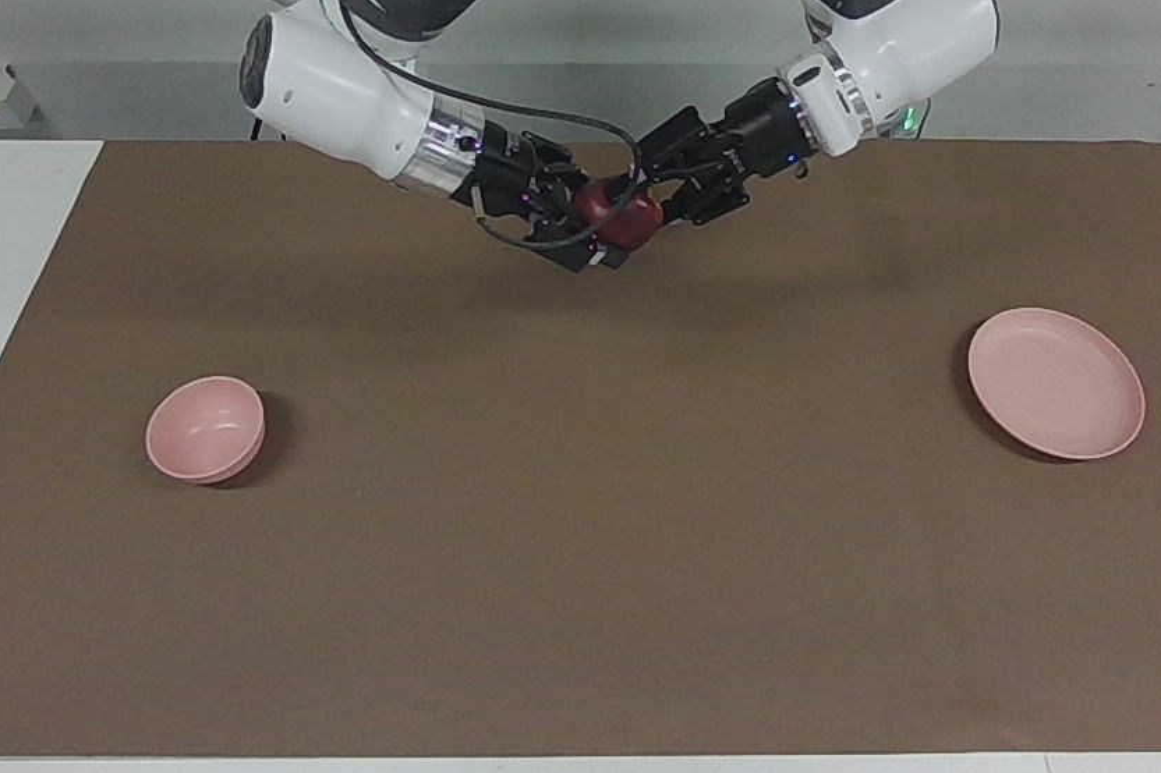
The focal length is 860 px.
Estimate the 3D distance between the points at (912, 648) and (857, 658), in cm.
5.6
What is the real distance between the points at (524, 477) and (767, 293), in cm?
38.9
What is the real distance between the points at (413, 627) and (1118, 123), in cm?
207.7
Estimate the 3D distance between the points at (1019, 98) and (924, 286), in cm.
119.4
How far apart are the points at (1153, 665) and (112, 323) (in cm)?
119.8
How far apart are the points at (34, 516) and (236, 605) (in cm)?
25.3
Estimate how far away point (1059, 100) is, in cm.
203.9
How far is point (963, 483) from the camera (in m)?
0.932
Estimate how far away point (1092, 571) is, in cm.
87.9
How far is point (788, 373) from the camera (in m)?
1.016
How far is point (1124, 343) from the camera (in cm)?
104.0
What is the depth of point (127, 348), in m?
1.025
